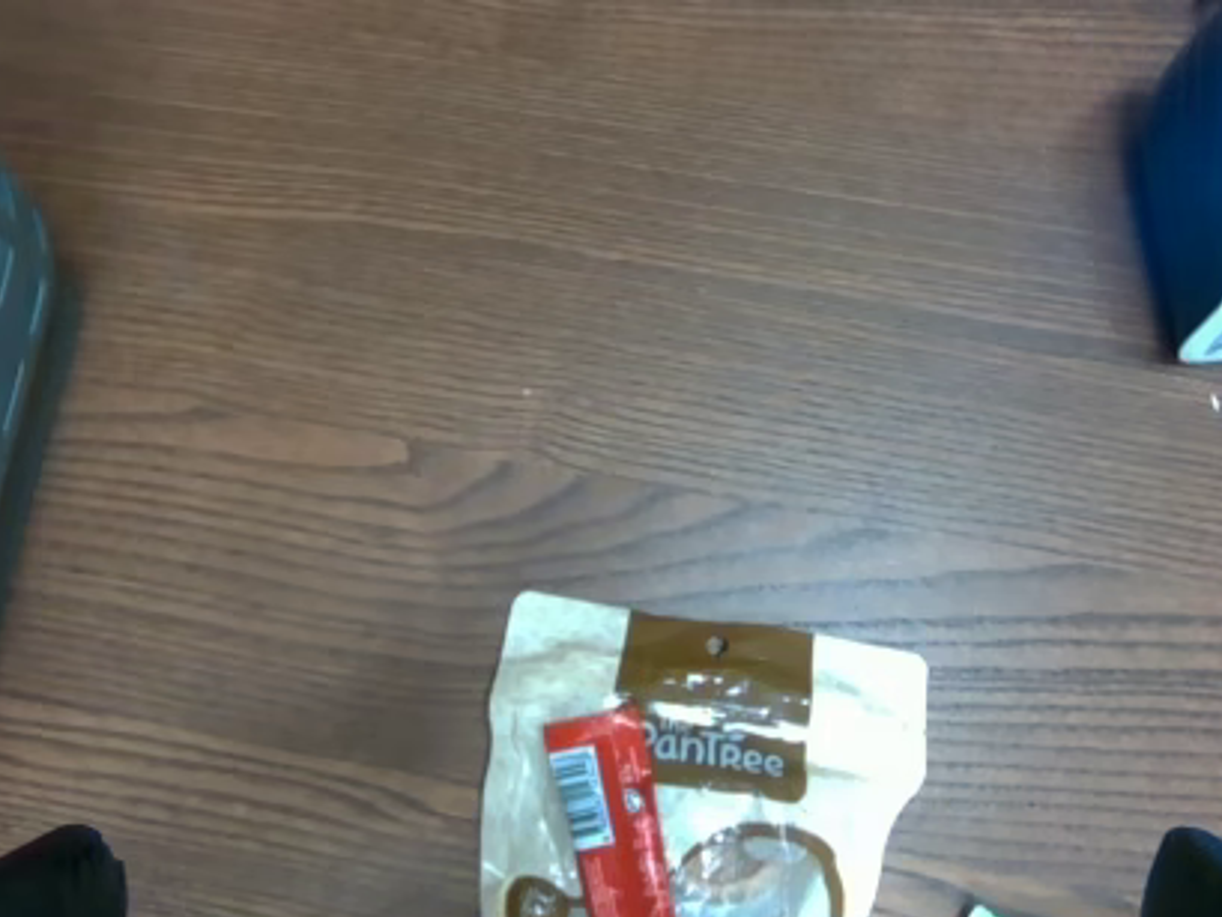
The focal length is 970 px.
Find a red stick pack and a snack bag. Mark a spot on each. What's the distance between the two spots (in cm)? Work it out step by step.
Red stick pack: pixel (599, 745), depth ≈ 32.6 cm
Snack bag: pixel (784, 712), depth ≈ 34.1 cm
Offset in the image plane ≈ 6.5 cm
Depth offset = 34.1 − 32.6 = 1.5 cm
Total distance = √(offset in the image plane² + depth offset²) = √(6.5² + 1.5²) = 6.7 cm
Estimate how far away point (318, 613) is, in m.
0.36
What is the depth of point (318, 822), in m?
0.35
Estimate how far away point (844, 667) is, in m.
0.35
